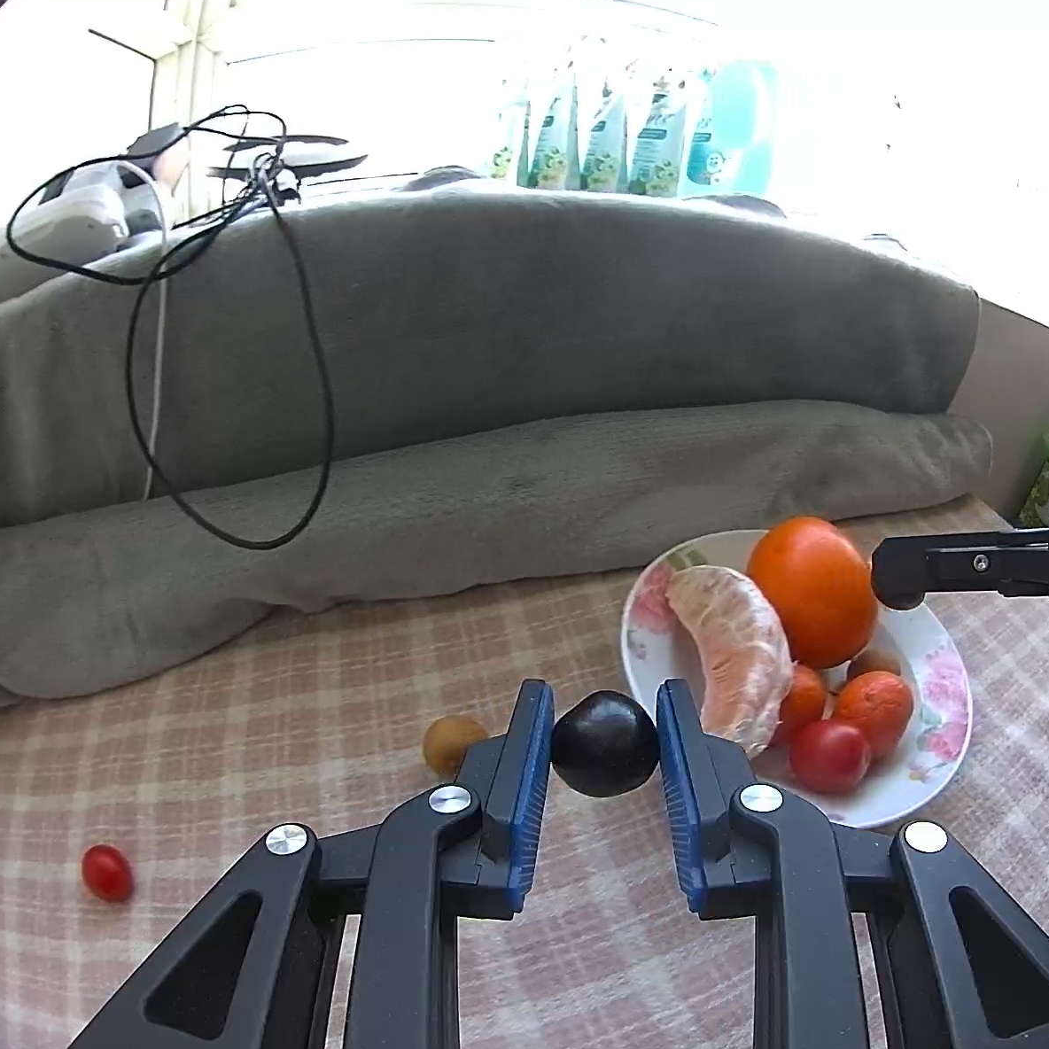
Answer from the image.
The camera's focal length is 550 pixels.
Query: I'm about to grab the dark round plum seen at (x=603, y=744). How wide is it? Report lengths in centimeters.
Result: 2.4 centimeters
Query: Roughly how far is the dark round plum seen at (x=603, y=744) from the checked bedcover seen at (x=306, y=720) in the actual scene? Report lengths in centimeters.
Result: 17.3 centimeters
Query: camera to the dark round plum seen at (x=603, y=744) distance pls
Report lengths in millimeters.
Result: 111 millimeters
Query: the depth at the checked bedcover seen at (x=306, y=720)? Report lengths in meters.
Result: 0.213 meters
